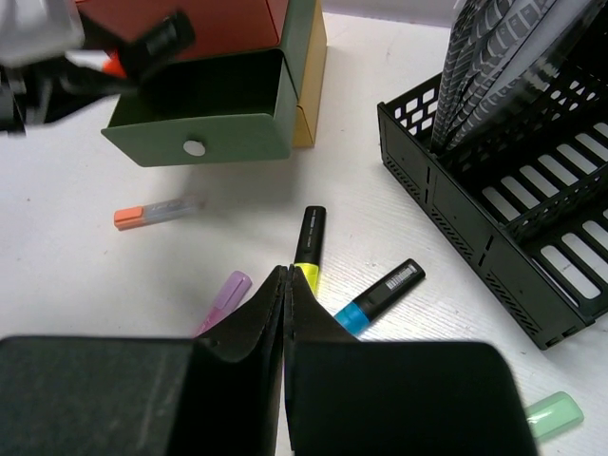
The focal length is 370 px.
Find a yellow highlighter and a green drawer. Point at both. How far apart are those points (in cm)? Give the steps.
Yellow highlighter: pixel (317, 232), depth ≈ 40.7 cm
Green drawer: pixel (231, 104), depth ≈ 42.1 cm
Offset across the image ≈ 17.5 cm
Depth offset = 42.1 − 40.7 = 1.4 cm
Distance = √(offset across the image² + depth offset²) = √(17.5² + 1.4²) = 17.6 cm
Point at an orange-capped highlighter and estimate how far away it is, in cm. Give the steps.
Pixel: (140, 216)
Edges: (114, 221), (202, 203)
Span in pixels = √((202 − 114)² + (221 − 203)²) = 90 px
Real span ≈ 11.9 cm
Depth = focal length × real span / span in pixels = 370 × 11.9 / 90 = 48.9 cm
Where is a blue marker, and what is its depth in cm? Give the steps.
Pixel: (370, 304)
Edges: (372, 286), (389, 306)
Span in pixels = √((389 − 372)² + (306 − 286)²) = 26 px
Real span ≈ 2.5 cm
Depth = focal length × real span / span in pixels = 370 × 2.5 / 26 = 35.6 cm
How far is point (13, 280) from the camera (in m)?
0.50
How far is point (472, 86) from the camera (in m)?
0.26
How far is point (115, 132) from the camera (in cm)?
36.5
